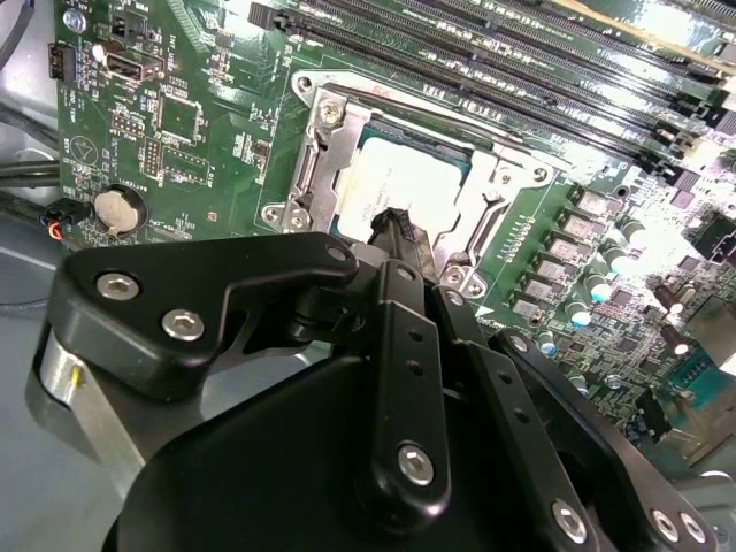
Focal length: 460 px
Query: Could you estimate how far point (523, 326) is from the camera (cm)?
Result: 21.0 cm
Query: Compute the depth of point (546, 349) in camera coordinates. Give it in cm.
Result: 20.5 cm
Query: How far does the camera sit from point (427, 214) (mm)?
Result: 180 mm
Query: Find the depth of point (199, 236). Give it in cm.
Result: 20.8 cm
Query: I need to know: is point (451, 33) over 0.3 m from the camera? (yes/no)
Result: No
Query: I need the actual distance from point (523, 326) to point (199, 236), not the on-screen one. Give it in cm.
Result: 15.5 cm
